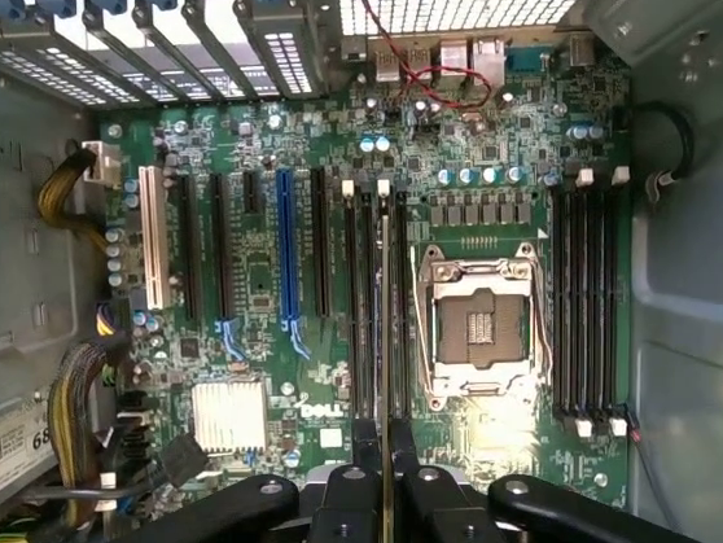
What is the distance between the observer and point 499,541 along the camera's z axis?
81mm

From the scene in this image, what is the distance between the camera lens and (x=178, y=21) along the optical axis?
0.678ft

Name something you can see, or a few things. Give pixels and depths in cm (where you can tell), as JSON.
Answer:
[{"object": "motherboard", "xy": [538, 469]}, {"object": "ram", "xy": [384, 298]}, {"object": "vent grille", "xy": [456, 0], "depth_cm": 23.9}, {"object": "heatsink", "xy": [232, 412], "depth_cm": 31.2}, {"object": "CPU socket", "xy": [480, 324], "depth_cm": 31.4}]

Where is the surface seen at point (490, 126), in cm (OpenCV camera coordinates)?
(7.7, -8.6, 31.0)

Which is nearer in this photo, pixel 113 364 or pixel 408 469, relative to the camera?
pixel 408 469

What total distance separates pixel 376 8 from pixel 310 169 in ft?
0.314

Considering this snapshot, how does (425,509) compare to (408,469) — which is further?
(408,469)

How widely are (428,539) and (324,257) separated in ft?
0.745

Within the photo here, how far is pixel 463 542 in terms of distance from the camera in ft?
0.265

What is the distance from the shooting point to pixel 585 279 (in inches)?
12.34

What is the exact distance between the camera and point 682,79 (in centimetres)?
26.0

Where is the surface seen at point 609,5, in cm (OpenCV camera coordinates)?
(11.2, -12.0, 23.7)

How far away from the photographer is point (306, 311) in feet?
1.038

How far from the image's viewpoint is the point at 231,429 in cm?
31.2

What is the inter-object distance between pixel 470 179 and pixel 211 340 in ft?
0.613

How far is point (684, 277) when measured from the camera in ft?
0.874

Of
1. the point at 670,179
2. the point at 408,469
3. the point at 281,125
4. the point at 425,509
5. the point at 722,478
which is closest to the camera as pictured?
the point at 425,509

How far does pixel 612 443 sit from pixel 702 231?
144 millimetres
